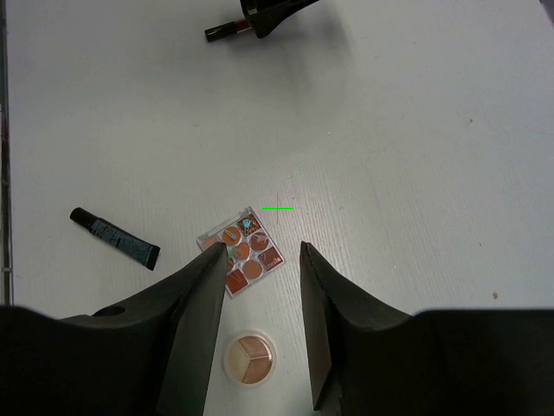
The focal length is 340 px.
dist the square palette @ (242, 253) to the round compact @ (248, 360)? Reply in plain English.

The vector from the square palette @ (242, 253) to the round compact @ (248, 360) has a length of 101 millimeters.

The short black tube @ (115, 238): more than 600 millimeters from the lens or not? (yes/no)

No

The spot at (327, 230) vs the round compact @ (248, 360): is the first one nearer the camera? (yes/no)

No

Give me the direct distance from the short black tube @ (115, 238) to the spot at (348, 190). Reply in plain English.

Taking depth into account, the short black tube @ (115, 238) and the spot at (348, 190) are 248 millimeters apart.

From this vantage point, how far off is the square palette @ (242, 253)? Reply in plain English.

Looking through the camera, the square palette @ (242, 253) is about 348 millimeters away.

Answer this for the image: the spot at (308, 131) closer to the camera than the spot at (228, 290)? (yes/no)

No

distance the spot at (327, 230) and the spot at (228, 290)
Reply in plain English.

Measured point to point, the spot at (327, 230) and the spot at (228, 290) are 121 millimeters apart.

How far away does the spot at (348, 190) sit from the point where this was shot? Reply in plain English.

The spot at (348, 190) sits 378 millimeters from the camera.

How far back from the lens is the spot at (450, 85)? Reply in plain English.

The estimated depth of the spot at (450, 85) from the camera is 424 millimeters.

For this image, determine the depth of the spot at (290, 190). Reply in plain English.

The spot at (290, 190) lies at roughly 373 millimeters from the camera.

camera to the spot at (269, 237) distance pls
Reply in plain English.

The distance between the lens and the spot at (269, 237) is 356 millimeters.

